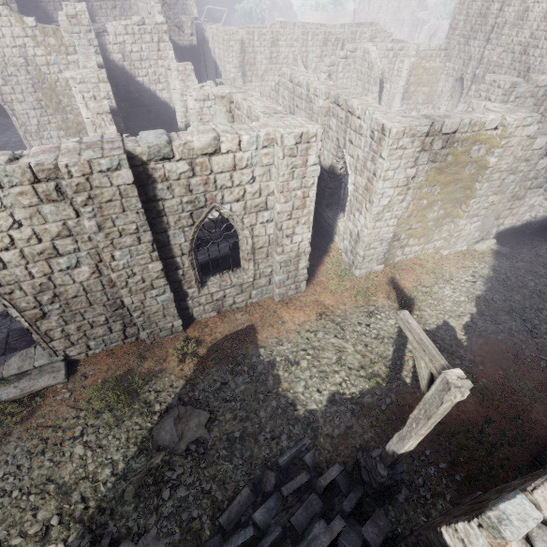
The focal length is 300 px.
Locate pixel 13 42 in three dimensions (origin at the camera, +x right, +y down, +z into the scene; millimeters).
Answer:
(-15735, -13980, 18885)

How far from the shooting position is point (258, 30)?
25567 millimetres

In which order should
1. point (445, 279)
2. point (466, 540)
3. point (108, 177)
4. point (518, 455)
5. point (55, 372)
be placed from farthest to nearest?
point (445, 279)
point (55, 372)
point (518, 455)
point (108, 177)
point (466, 540)

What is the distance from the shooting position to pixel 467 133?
1035 cm

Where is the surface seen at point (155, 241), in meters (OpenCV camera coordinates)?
(-3.32, -0.91, 8.61)

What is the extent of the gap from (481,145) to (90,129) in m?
17.0

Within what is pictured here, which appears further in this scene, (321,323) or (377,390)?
(321,323)

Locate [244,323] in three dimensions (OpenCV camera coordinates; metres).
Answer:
(-1.05, 1.88, 11.17)

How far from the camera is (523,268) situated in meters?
13.2

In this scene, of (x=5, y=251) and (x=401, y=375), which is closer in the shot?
(x=5, y=251)

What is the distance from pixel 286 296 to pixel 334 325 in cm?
227

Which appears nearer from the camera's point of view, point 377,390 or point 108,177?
point 108,177

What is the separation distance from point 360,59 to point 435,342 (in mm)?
25641

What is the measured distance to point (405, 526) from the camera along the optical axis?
21.4ft

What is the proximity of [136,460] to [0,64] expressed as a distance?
24.9m

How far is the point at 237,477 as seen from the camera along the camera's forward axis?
738 centimetres

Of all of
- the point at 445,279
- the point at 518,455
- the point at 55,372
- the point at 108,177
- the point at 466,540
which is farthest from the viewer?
the point at 445,279

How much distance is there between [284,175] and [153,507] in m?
8.97

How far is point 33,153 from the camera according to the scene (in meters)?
6.60

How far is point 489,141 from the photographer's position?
10.8 m

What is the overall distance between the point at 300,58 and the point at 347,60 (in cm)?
453

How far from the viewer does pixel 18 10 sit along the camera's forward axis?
23012mm

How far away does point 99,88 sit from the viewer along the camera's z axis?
1371 centimetres
